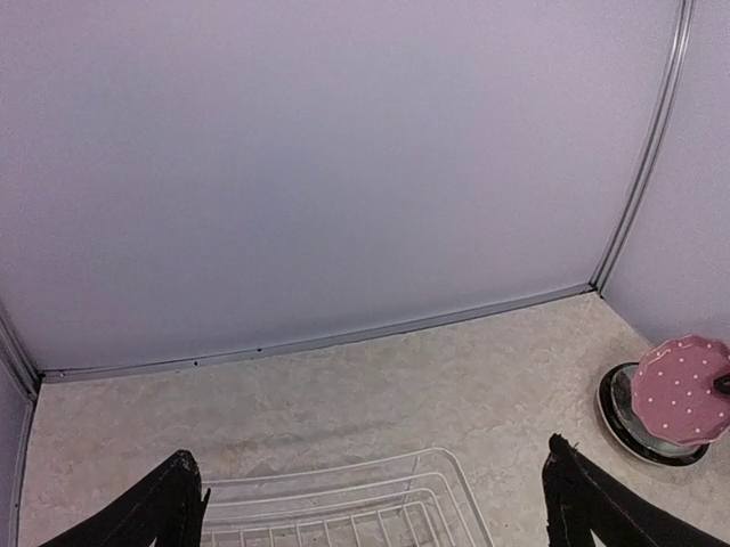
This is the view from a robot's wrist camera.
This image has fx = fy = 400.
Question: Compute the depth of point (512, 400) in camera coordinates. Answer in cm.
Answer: 56cm

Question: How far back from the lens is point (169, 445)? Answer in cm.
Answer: 44cm

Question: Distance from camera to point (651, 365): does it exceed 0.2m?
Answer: yep

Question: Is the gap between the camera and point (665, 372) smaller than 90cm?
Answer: yep

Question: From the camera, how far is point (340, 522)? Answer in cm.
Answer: 39cm

